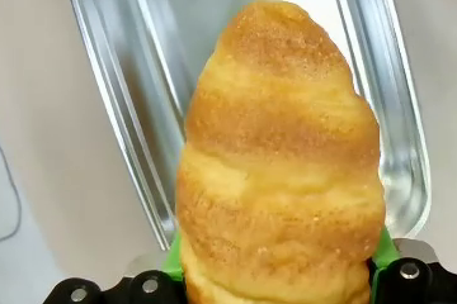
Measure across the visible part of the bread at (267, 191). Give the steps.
Physical size ~ 4.9 cm
Opposite edges: (177, 191), (384, 191)
Apparent size = 384 - 177 = 207 px
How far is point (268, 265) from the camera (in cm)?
9.5
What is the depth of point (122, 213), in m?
0.264
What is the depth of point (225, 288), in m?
0.097
